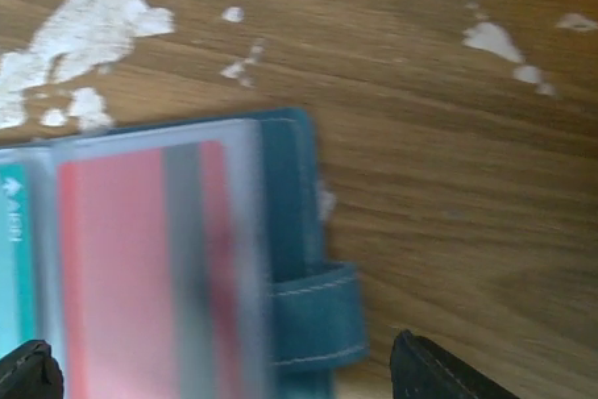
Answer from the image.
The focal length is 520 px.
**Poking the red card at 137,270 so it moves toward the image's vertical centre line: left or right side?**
Left.

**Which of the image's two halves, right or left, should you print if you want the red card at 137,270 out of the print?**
Right.

